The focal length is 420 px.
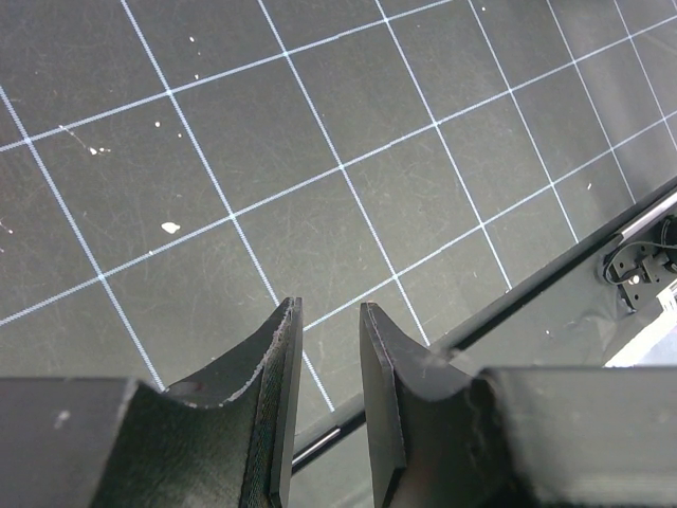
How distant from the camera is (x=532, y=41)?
44.9cm

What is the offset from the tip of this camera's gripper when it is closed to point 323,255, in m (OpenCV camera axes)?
(-0.011, -0.019, 0.203)

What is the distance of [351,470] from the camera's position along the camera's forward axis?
34.3 cm

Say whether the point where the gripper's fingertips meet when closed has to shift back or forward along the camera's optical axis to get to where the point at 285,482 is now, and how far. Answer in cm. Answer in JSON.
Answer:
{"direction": "back", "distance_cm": 5.0}

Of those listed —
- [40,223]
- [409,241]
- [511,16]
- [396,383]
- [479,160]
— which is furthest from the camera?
[511,16]

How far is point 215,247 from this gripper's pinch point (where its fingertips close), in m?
0.20

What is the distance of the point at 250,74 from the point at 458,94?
20.4 centimetres

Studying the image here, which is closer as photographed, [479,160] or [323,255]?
[323,255]

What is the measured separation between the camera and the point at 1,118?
28.6cm

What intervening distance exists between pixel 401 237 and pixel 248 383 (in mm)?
315

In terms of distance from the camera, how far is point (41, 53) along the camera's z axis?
297mm

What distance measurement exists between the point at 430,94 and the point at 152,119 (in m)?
0.25

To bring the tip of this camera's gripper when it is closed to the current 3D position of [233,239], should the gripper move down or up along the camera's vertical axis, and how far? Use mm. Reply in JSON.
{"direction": "up", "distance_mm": 31}

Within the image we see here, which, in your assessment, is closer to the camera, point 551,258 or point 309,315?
point 309,315

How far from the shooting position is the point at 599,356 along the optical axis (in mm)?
435

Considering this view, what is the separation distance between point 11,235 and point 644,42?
691 millimetres

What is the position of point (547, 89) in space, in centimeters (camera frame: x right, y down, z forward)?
(22.8, -18.3, 45.1)

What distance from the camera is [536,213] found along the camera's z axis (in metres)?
0.43

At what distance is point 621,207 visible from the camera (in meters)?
0.47

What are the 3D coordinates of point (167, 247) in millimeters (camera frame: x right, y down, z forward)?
(-130, -7, 314)

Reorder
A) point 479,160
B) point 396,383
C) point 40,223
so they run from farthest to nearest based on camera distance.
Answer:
point 479,160 → point 40,223 → point 396,383

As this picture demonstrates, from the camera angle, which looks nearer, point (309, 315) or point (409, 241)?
point (309, 315)

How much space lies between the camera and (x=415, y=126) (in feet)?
1.29

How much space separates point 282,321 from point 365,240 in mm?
253

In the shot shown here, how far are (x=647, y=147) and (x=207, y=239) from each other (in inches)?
20.42

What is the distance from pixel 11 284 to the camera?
280 millimetres

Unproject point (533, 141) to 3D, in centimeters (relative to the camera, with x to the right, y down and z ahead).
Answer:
(20.6, -12.2, 43.8)
